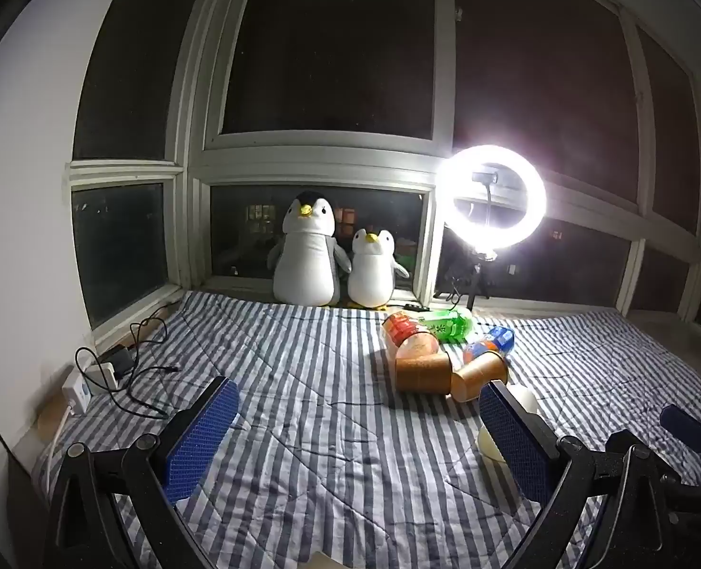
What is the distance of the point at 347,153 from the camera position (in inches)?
28.43

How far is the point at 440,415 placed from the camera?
1.336 feet

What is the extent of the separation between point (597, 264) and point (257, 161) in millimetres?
1241

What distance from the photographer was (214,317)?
25.66 inches

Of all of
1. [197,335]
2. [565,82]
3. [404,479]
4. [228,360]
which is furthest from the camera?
[565,82]

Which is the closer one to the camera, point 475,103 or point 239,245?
point 475,103

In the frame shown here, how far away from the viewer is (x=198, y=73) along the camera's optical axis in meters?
0.637

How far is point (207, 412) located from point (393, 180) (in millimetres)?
754

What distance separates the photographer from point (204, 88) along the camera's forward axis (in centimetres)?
65.9

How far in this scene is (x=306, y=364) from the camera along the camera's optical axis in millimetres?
522

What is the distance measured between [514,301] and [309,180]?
75.7 cm

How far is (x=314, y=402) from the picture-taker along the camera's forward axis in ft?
1.396

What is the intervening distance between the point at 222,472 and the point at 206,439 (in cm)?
27.9

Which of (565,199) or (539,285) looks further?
(539,285)

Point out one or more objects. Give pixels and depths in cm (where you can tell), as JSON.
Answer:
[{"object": "cup", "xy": [525, 397]}, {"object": "striped bedspread", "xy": [320, 349], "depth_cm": 57.4}]

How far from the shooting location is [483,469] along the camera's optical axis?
299 millimetres

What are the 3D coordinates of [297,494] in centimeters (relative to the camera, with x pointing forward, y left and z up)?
(26.5, 6.2, -23.5)

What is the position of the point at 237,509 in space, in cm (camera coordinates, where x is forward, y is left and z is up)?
(23.3, 12.6, -24.3)
